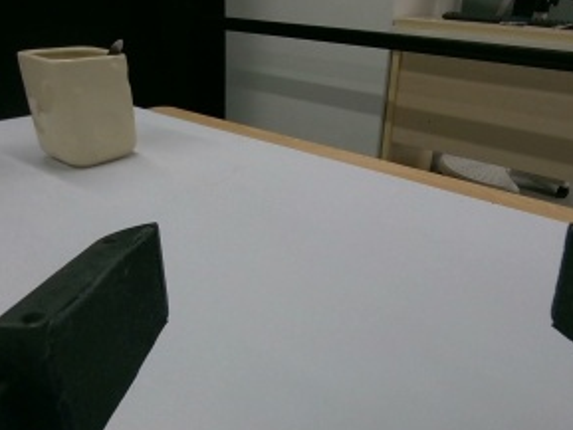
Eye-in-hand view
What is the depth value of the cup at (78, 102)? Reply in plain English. It's about 42.7 cm away.
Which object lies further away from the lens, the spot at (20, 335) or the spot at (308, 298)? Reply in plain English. The spot at (308, 298) sits farther back.
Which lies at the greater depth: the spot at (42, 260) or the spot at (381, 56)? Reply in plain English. The spot at (381, 56) is further away.
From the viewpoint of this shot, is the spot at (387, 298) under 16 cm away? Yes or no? No.
